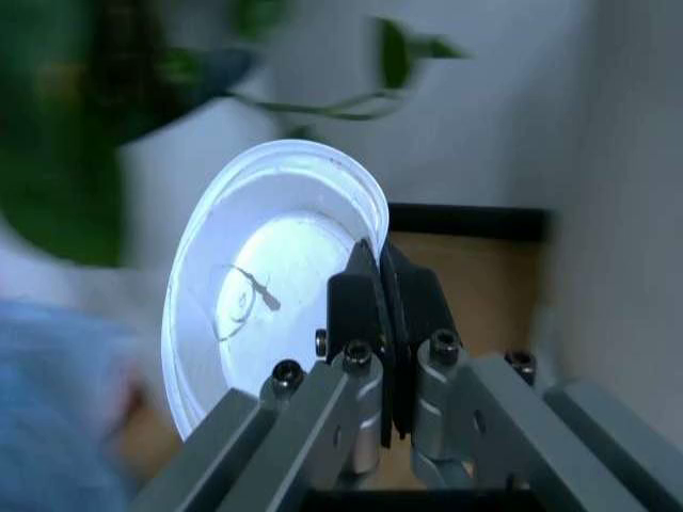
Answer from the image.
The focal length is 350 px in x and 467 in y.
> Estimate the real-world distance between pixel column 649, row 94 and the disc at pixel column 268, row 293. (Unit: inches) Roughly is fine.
Roughly 11 inches.
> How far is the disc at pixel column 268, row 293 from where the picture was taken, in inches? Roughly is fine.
About 7 inches.
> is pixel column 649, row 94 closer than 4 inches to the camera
nope
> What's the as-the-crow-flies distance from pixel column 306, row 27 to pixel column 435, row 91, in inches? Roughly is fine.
The distance is about 11 inches.
